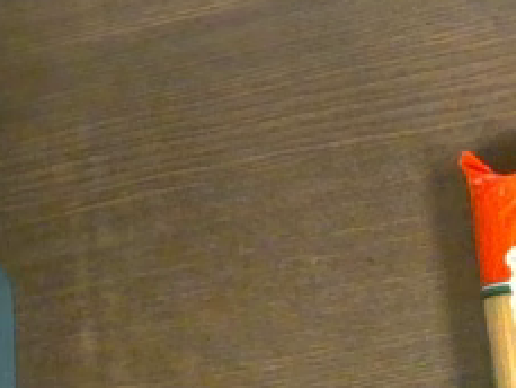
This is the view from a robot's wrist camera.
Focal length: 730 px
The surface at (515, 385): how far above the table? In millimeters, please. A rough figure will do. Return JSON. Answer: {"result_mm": 31}
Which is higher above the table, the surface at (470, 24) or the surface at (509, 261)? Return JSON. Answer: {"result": "surface at (509, 261)"}
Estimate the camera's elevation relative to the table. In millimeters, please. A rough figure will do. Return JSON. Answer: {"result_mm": 381}
